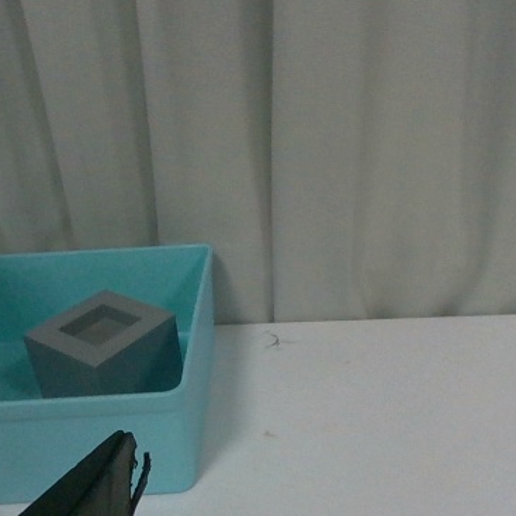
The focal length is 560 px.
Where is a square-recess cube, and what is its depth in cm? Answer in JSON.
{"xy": [111, 345], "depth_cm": 44.6}
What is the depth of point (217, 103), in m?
0.489
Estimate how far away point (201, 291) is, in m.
0.483
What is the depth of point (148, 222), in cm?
55.9
